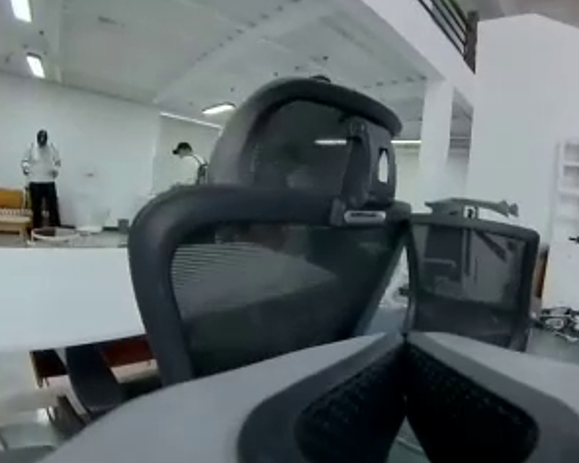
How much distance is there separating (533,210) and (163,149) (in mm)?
6407

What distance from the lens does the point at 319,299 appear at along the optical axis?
0.502m

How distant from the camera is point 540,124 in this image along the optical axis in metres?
2.346

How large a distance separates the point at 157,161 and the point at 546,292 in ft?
21.760

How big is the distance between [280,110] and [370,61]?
336.0 centimetres

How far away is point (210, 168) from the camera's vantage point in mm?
375

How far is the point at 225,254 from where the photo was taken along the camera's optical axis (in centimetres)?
33.9

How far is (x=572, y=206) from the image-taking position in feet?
6.925

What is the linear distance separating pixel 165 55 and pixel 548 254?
16.942ft

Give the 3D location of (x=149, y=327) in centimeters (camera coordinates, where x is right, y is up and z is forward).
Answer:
(-15.5, -10.4, 33.2)

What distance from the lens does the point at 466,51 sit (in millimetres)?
3067

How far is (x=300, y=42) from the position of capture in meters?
2.863

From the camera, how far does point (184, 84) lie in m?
4.582

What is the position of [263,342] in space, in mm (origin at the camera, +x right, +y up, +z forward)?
(-45, -167, 457)

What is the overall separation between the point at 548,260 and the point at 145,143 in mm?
6656

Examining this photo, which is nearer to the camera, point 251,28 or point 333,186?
point 333,186

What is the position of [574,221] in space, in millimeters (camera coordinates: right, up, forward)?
(2870, 2, 2103)

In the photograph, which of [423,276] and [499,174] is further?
[499,174]

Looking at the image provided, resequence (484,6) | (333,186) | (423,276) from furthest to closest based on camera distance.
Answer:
(484,6), (423,276), (333,186)

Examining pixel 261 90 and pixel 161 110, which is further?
pixel 161 110

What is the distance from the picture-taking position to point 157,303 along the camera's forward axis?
0.316m

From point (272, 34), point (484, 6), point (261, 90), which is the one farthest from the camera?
point (484, 6)

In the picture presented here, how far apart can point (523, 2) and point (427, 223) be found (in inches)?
291.22
